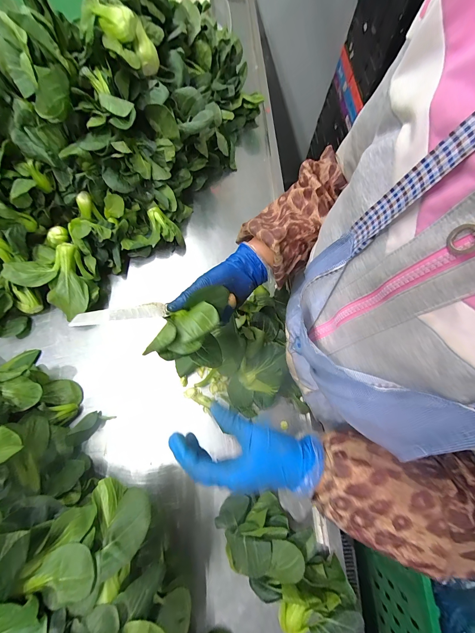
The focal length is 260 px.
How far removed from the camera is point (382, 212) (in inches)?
7.64

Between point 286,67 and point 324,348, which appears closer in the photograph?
point 324,348

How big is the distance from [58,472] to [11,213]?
0.41m

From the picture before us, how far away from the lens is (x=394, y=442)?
0.704 feet

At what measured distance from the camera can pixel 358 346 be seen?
0.714 ft

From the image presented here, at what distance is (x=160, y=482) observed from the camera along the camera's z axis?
0.38 m

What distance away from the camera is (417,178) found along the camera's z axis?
16.9 centimetres

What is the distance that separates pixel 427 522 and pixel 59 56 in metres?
0.76

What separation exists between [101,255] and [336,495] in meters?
0.50

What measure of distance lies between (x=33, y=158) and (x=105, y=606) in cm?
60.2

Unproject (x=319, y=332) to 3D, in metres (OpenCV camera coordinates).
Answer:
(0.088, 0.018, 0.275)

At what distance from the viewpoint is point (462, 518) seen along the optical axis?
22.8cm

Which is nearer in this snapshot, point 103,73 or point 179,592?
point 179,592

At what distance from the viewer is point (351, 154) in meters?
0.31

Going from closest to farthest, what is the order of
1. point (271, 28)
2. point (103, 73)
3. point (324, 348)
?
point (324, 348), point (103, 73), point (271, 28)

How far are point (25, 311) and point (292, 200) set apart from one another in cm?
47.9

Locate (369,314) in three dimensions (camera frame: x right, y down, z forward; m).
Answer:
(0.106, -0.001, 0.207)

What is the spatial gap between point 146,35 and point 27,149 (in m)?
0.28

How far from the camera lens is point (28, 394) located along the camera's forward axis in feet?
1.18

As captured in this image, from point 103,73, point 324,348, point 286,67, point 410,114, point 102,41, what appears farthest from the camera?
point 286,67

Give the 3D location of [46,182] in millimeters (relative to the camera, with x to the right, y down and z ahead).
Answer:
(-337, -234, 460)

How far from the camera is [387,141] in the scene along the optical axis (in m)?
0.20

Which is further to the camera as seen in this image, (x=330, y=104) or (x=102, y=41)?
(x=330, y=104)
